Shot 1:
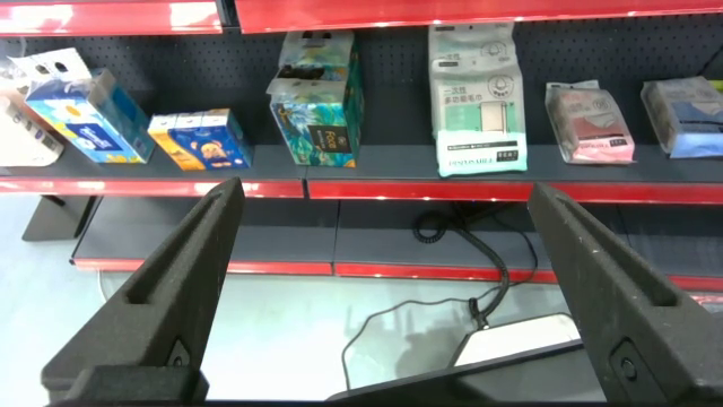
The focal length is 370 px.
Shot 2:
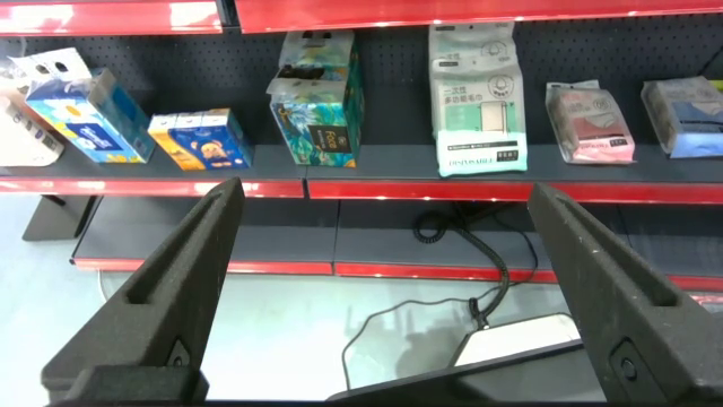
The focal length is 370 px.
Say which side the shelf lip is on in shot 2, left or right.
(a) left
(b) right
a
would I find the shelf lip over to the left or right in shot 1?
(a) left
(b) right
a
